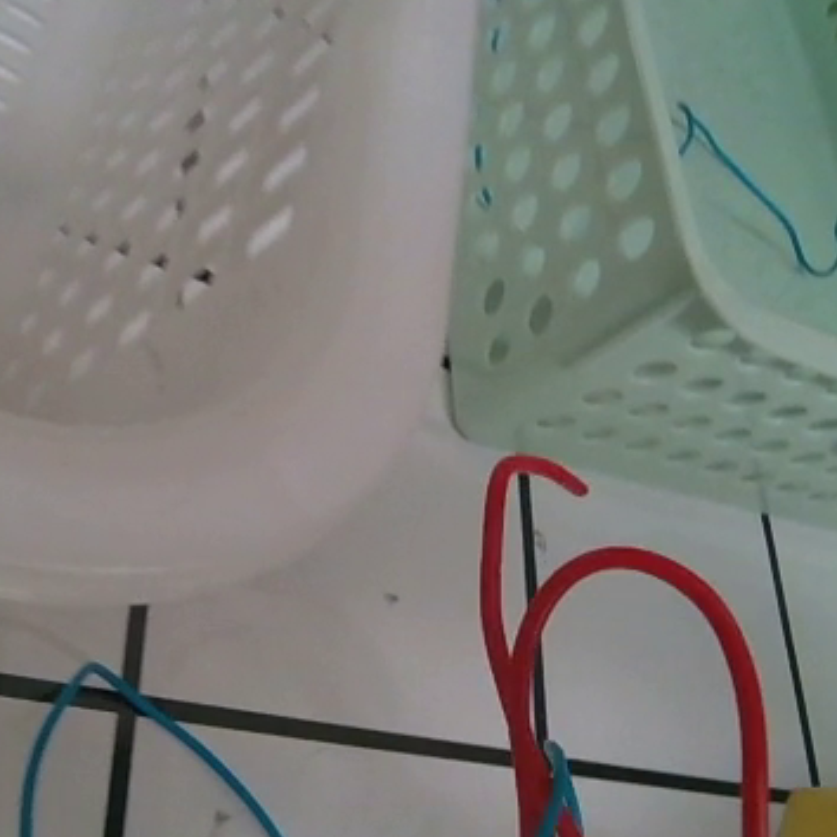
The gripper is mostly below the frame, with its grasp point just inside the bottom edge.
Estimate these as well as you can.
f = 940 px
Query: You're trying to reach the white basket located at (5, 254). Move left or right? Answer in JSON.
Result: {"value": "left"}
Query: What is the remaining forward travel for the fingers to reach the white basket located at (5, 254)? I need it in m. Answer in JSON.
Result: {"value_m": 0.122}
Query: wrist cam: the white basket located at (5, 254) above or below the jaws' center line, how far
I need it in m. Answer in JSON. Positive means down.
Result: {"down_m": -0.031}
